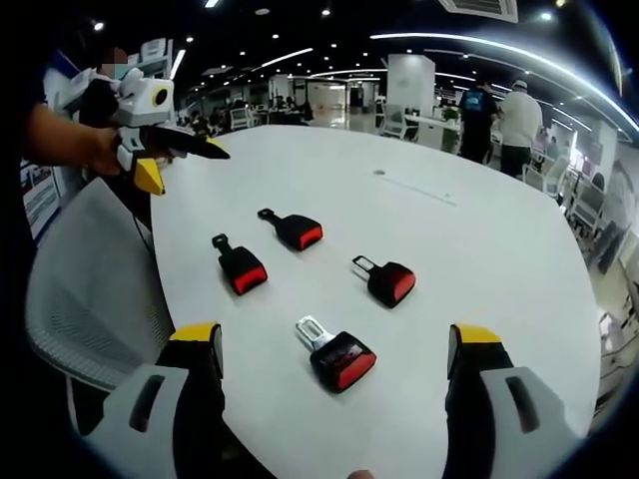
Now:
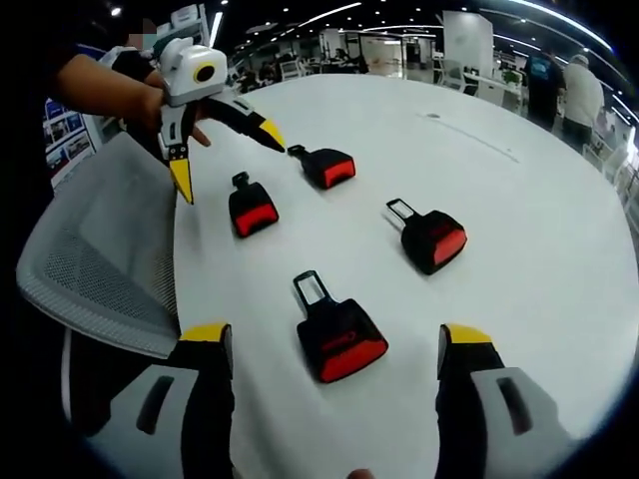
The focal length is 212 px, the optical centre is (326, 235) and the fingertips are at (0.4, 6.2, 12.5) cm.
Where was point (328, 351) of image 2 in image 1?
[338, 367]
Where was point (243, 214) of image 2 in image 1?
[237, 275]
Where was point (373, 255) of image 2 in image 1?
[349, 300]
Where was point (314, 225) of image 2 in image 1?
[297, 281]
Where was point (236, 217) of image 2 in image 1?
[232, 278]
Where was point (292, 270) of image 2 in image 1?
[289, 319]
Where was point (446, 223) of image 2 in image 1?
[400, 270]
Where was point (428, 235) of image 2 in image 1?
[388, 280]
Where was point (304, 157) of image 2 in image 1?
[276, 222]
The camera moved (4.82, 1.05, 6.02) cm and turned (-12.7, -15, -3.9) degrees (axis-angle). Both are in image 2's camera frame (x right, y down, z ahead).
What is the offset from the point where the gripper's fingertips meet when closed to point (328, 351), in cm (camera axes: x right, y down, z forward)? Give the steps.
Same point in image 1: (338, 367)
Lens distortion: large, but it has little effect on this depth
With the camera's turn undone = (338, 367) rotated by (12.7, 15, 3.9) degrees = (385, 315)
Shift in x = 385 - 328 = 57 px
Pixels from centre = 385 - 326 = 59 px
Depth = (focal length * move right - pixels from centre * move ahead) / shift = (212 * 4.82 - 59 * 6.02) / 57 = (1021.84 - 355.18) / 57 = 666.66 / 57 = 11.7 cm
Right of the camera: about 0.1 cm
Down from the camera: about 7.2 cm
From the fingertips = (right, down, depth) - fingertips = (0.1, 7.2, 11.7) - (0.4, 6.2, 12.5) = (-0.3, 1.0, -0.8) cm
Is that point where the fingertips would close? maybe
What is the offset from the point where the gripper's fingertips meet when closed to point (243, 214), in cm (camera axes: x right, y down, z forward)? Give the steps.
Same point in image 1: (237, 275)
Lens distortion: small
With the camera's turn undone = (237, 275) rotated by (12.7, 15, 3.9) degrees = (297, 222)
Shift in x = 297 - 243 = 54 px
Pixels from centre = 297 - 326 = -29 px
Depth = (focal length * move right - pixels from centre * move ahead) / shift = (212 * 4.82 - (-29) * 6.02) / 54 = (1021.84 - (-174.58)) / 54 = 1196.42 / 54 = 22.2 cm
Right of the camera: about -9.3 cm
Down from the camera: about -2.4 cm
From the fingertips = (right, down, depth) - fingertips = (-9.3, -2.4, 22.2) - (0.4, 6.2, 12.5) = (-9.7, -8.6, 9.7) cm
Is that point where the fingertips would close? no
